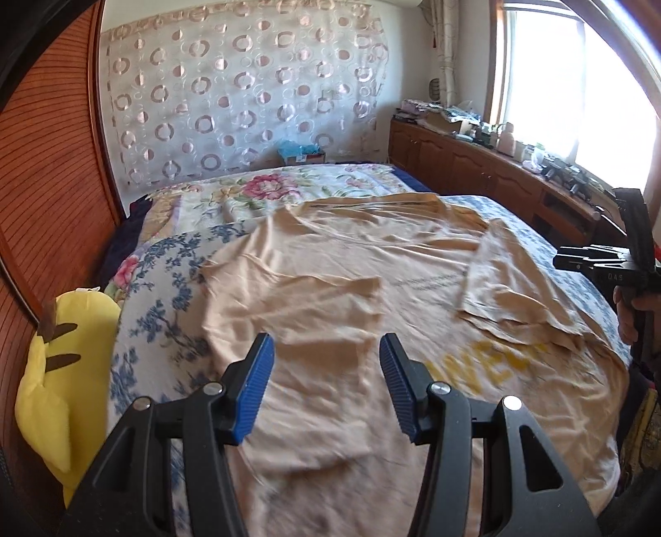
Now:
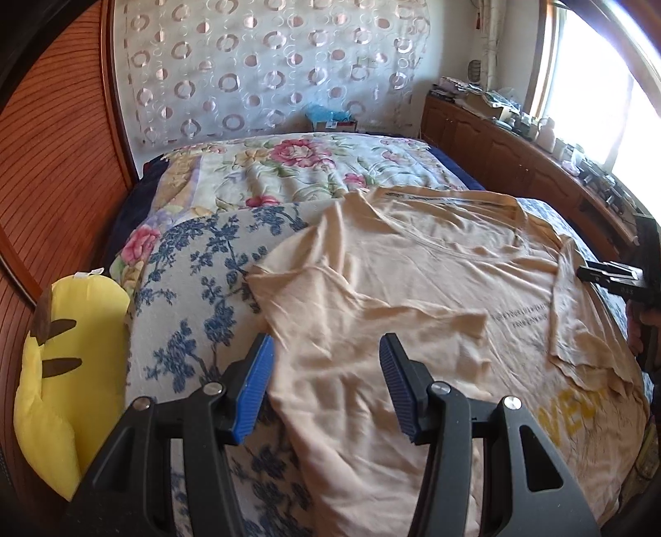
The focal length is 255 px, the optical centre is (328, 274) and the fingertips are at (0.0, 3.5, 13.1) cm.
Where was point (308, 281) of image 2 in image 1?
[236, 263]
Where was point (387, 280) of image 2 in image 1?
[300, 263]
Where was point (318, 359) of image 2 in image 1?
[239, 310]
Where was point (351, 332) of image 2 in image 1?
[265, 295]
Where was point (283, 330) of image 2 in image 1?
[215, 290]
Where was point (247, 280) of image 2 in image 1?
[201, 271]
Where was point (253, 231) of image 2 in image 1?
[210, 241]
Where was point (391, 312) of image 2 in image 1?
[294, 281]
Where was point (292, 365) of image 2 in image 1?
[220, 313]
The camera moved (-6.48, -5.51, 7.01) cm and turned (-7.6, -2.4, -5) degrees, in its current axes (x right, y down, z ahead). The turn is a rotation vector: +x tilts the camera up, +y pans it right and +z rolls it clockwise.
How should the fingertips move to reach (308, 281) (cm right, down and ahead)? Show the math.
Match in image 1: (236, 263)
Lens distortion: too large to triangulate
Depth by eye ≈ 17.1 cm
Right of the camera = (x − centre x) × depth / focal length = (308 − 328) × 17.1 / 255 = -1.3 cm
Down from the camera = (y − centre y) × depth / focal length = (281 − 274) × 17.1 / 255 = 0.5 cm
Offset = (right, down, depth) − fingertips = (-1.3, 0.5, 17.1) − (0.0, 3.5, 13.1) = (-1.3, -3.0, 4.0) cm
If I closed now, would that point be between the fingertips? no
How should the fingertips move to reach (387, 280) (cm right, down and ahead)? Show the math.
Match in image 1: (300, 263)
Lens distortion: small
Without the rotation = (300, 263) rotated by (7.6, 2.4, 5) degrees = (313, 227)
Disparity in x = 313 − 387 = -74 px
Pixels from centre = 313 − 328 = -15 px
Depth = (focal length × move right − pixels from centre × move ahead) / disparity = (255 × (-6.48) − (-15) × 7.01) / (-74) = (-1652.4 − (-105.15)) / (-74) = -1547.25 / (-74) = 20.9 cm
Right of the camera = (x − centre x) × depth / focal length = (387 − 328) × 20.9 / 255 = 4.8 cm
Down from the camera = (y − centre y) × depth / focal length = (280 − 274) × 20.9 / 255 = 0.5 cm
Offset = (right, down, depth) − fingertips = (4.8, 0.5, 20.9) − (0.0, 3.5, 13.1) = (4.8, -3.0, 7.8) cm
If I closed now, would that point be between the fingertips? no
